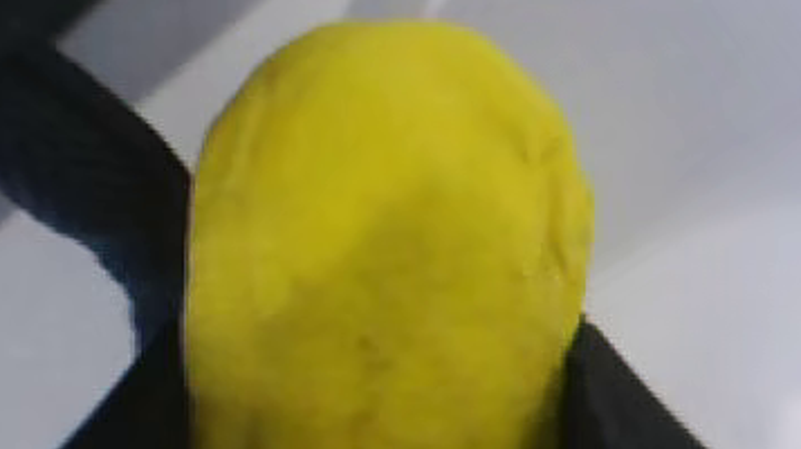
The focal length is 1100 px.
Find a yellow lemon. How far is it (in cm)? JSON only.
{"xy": [391, 216], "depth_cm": 9.8}
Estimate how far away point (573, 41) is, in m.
0.154
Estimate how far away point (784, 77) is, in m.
0.146
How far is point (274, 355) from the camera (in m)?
0.097
